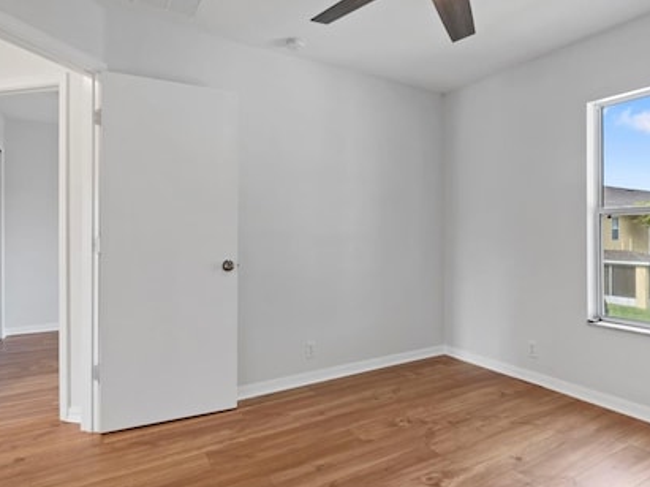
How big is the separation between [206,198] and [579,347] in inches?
115

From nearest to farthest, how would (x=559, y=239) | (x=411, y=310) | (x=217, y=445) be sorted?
(x=217, y=445), (x=559, y=239), (x=411, y=310)

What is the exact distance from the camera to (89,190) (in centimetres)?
274

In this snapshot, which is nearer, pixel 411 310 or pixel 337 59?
pixel 337 59

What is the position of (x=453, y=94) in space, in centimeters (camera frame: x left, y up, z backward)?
(-130, 150, -409)

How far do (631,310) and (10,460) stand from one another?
395 cm

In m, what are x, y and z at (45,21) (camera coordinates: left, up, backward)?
(1.50, 1.21, -2.34)

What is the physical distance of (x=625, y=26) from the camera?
2695 millimetres

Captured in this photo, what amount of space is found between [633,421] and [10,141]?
6965 mm

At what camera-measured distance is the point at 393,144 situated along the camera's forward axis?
3.90m

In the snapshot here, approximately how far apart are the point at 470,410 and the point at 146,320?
7.36ft

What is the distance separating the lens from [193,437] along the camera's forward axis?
2609 mm

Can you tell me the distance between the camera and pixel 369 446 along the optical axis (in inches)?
95.8

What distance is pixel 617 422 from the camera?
2.61 m

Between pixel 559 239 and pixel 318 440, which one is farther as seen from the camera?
pixel 559 239

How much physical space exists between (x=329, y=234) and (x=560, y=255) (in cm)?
185

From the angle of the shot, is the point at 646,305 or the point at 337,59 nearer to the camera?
the point at 646,305

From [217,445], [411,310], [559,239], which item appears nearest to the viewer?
[217,445]

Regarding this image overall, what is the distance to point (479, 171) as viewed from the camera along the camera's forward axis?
12.5ft

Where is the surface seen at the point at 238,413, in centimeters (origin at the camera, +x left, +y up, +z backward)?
(58, -116, -293)

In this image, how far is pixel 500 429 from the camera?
2.59m

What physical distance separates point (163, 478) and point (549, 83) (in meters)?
3.71

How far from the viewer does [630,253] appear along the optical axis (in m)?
2.87
